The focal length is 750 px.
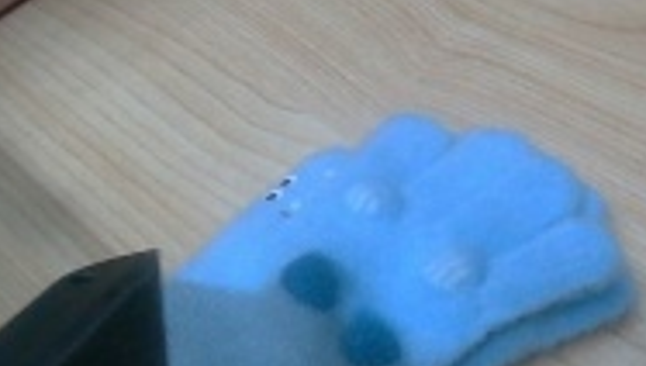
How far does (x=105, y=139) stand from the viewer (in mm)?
251

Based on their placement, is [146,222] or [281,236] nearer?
[281,236]

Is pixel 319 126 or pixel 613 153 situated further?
pixel 319 126

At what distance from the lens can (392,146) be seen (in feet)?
0.677

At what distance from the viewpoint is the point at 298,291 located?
176mm

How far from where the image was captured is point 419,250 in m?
0.184

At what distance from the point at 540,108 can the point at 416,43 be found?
0.050m

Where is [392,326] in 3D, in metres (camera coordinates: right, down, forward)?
(0.016, 0.033, 0.169)

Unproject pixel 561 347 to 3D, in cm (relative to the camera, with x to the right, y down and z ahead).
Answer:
(5.7, 3.9, 17.3)

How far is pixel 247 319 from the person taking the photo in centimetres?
17.1

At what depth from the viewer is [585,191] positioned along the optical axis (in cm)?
18.5

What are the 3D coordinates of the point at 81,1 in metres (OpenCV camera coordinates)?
(-0.091, -0.068, 0.302)

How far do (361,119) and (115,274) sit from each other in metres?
0.150

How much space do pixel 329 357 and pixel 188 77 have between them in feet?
0.426

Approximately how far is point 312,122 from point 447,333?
93 millimetres

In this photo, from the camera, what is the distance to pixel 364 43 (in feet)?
0.838

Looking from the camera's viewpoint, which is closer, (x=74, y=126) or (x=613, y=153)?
(x=613, y=153)

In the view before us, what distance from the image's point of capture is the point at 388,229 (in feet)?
0.623

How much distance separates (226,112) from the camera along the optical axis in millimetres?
248

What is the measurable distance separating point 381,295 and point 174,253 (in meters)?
0.069

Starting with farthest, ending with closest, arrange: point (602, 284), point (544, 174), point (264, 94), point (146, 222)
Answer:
point (264, 94)
point (146, 222)
point (544, 174)
point (602, 284)

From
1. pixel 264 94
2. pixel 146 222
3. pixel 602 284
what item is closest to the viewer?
pixel 602 284

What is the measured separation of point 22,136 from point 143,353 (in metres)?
0.189
